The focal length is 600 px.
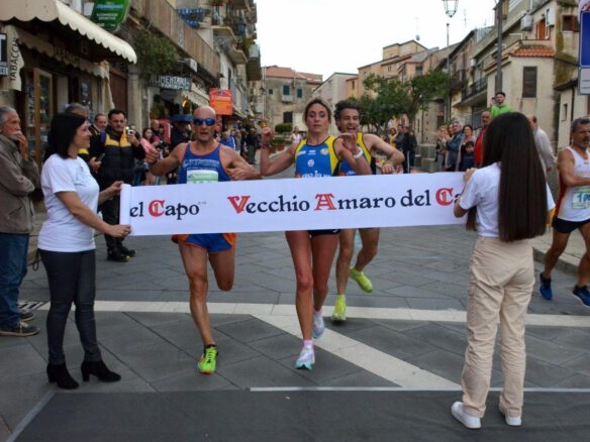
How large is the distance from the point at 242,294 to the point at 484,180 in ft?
11.4

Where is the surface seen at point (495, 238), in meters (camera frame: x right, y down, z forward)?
(1.06, 0.09, 3.16)

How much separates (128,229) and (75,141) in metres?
0.68

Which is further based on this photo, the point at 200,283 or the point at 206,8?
the point at 206,8

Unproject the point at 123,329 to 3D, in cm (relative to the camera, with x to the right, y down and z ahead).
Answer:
(-141, 90, 497)

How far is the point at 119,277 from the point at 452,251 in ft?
15.5

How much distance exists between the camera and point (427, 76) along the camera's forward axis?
56783 millimetres

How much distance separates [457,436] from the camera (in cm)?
314

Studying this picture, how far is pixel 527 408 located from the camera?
11.4 ft

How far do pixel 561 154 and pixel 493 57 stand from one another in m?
41.6

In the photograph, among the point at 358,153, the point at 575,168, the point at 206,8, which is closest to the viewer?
the point at 358,153

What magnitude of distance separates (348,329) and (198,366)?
1.42 meters

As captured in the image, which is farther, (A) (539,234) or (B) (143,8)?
(B) (143,8)

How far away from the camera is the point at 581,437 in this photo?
123 inches

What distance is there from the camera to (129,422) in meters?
3.30

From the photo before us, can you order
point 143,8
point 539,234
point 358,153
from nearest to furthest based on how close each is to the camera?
point 539,234 < point 358,153 < point 143,8

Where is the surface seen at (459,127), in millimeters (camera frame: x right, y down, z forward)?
(4220, -2401, 15421)

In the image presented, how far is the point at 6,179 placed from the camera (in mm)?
4660

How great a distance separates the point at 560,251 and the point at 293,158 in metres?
3.11

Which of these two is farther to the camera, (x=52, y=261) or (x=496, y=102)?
(x=496, y=102)

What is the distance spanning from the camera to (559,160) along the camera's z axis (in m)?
5.76

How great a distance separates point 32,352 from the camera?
4433mm

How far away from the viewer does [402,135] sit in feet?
60.9
